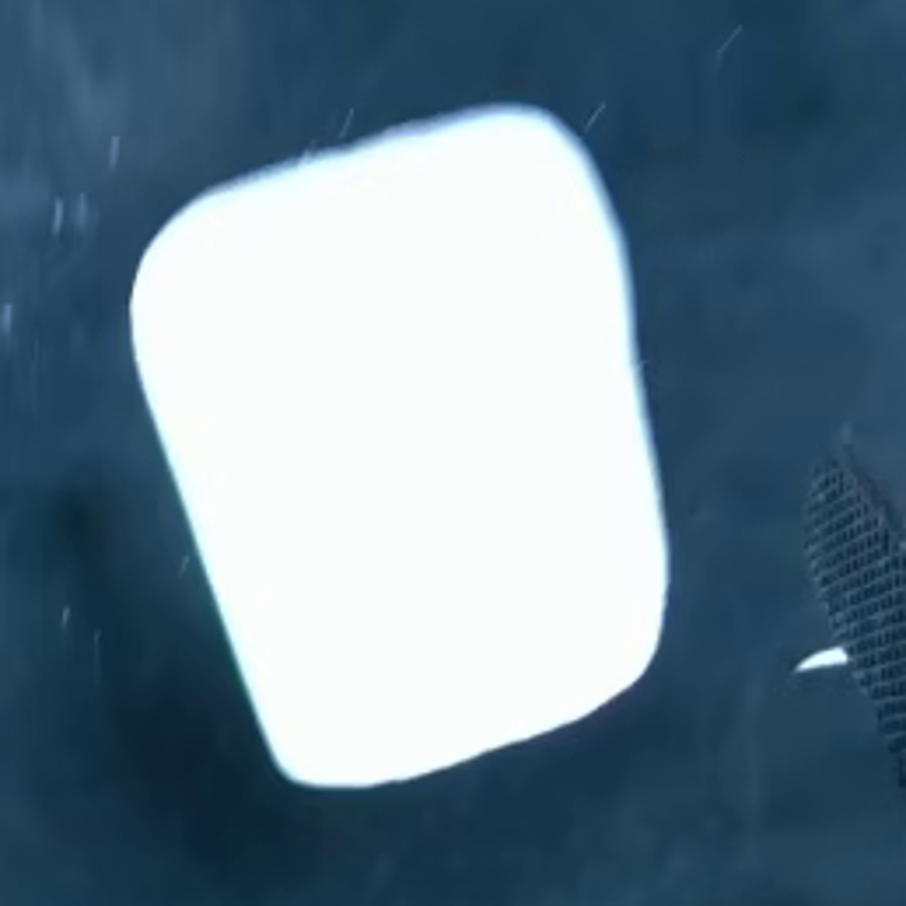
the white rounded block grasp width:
62 mm
